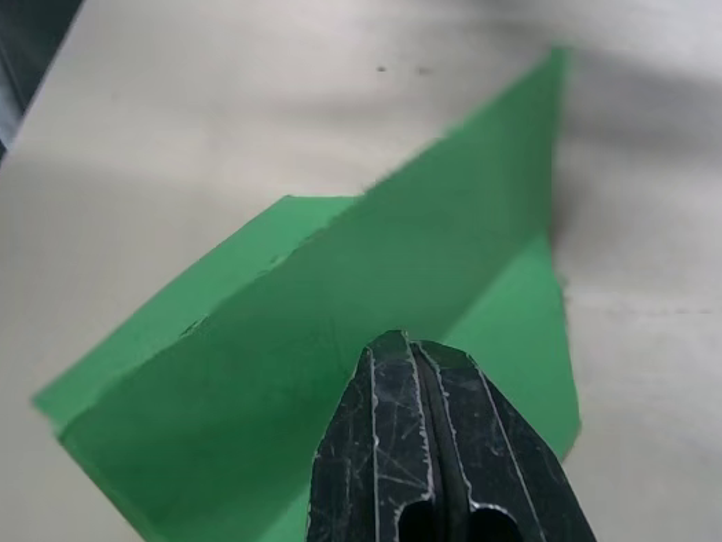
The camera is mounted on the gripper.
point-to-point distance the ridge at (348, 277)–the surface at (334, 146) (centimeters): 4.8
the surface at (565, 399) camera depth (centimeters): 11.2
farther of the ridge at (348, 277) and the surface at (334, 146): surface at (334, 146)
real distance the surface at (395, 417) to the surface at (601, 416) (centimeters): 6.5
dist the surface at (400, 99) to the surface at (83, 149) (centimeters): 8.3
